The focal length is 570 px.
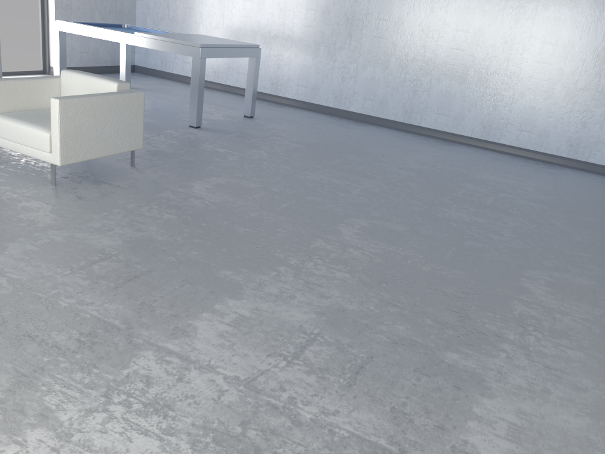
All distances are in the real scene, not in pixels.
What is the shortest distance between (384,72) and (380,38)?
41cm

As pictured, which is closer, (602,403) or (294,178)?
(602,403)

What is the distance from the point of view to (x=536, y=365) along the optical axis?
2.52 meters

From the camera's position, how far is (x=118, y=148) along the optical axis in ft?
13.6

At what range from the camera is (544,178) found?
595cm

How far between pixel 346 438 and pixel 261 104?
21.3ft

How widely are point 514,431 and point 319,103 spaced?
630 cm

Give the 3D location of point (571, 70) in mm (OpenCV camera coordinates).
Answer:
(3002, -1751, 6372)

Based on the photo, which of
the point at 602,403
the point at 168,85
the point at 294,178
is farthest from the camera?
the point at 168,85

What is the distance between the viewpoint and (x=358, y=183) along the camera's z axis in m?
4.86

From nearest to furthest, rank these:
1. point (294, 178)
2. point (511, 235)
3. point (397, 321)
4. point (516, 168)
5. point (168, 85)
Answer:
point (397, 321) → point (511, 235) → point (294, 178) → point (516, 168) → point (168, 85)

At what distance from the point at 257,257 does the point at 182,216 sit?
714 mm

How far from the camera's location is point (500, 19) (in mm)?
6558

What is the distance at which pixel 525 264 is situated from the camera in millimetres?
3641

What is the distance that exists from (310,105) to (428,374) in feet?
19.8

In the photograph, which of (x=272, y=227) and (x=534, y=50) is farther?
(x=534, y=50)

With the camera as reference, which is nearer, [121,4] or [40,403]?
[40,403]

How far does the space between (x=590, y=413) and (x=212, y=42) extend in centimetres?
512

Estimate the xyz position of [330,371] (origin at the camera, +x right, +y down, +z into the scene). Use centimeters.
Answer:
(11, 58, 228)

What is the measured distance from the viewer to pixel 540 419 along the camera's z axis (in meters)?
2.17

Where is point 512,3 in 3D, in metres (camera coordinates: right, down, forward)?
(2.38, -2.53, 6.46)

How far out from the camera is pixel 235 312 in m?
2.60

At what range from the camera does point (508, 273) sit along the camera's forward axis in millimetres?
3464
